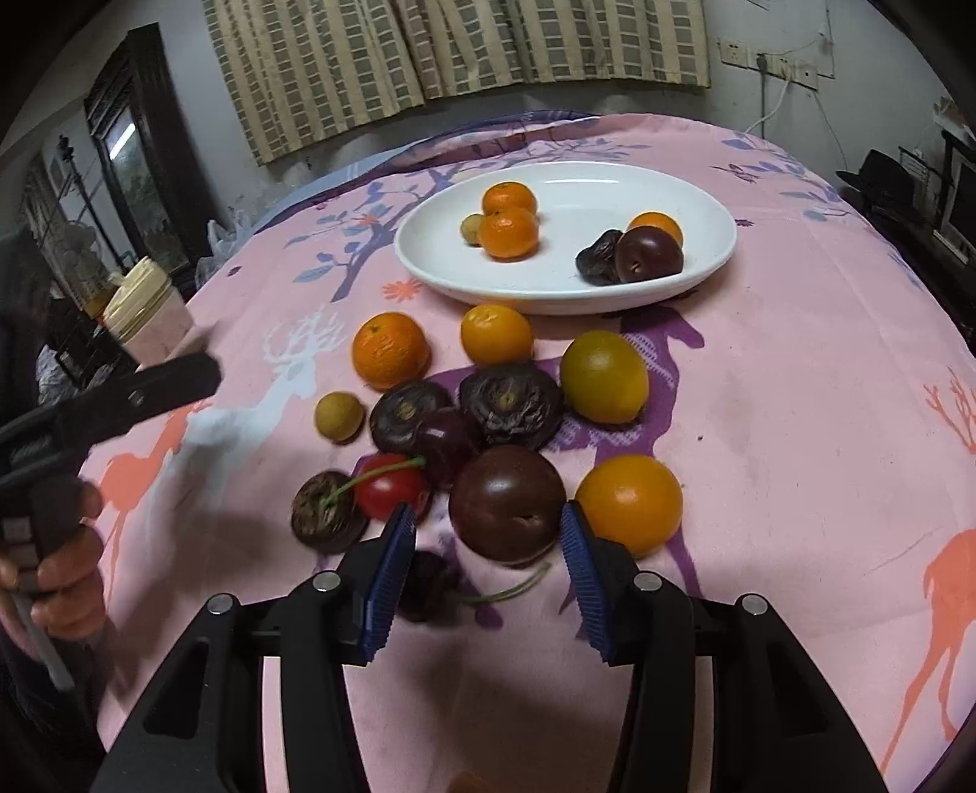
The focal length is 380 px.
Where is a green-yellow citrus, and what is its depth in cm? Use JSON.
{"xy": [603, 377], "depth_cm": 14.6}
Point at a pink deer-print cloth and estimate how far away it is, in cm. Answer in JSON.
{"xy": [793, 427], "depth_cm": 13.6}
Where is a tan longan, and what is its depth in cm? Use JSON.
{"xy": [339, 416], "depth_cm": 17.9}
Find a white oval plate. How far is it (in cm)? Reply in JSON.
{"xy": [701, 243], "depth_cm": 22.4}
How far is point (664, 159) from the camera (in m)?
0.377
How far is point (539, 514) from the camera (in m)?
0.117
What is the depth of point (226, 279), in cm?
40.6
